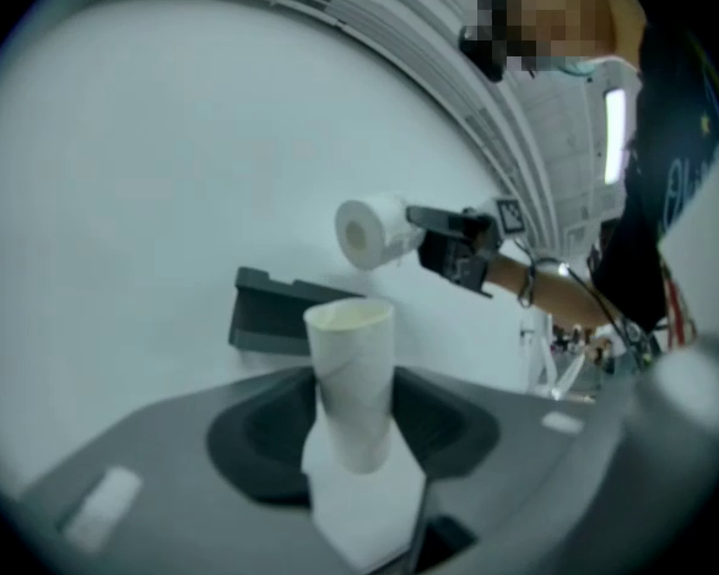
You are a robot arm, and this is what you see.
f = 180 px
Operator: Can you tell how much farther the camera is from pixel x=403, y=286 than from pixel x=209, y=175? No need to be exact. Reply in plain English.
Robot: Pixel x=403, y=286 sits 0.21 meters further back.
Operator: How distant is pixel x=209, y=175 from pixel x=403, y=286? No need to be exact. Reply in plain English.
Robot: I get 0.45 meters.
Operator: distance camera pixel x=487, y=237
No need to be exact. Reply in plain English.
Robot: Roughly 0.21 meters from the viewpoint.
Operator: Which one is more distant from the lens: pixel x=468, y=162 or pixel x=444, y=188? Reply in plain English.
Robot: It's pixel x=468, y=162.
Operator: Distance of pixel x=468, y=162 relative to pixel x=499, y=302? No need to be exact. Reply in plain English.
Robot: Somewhere around 0.92 meters.
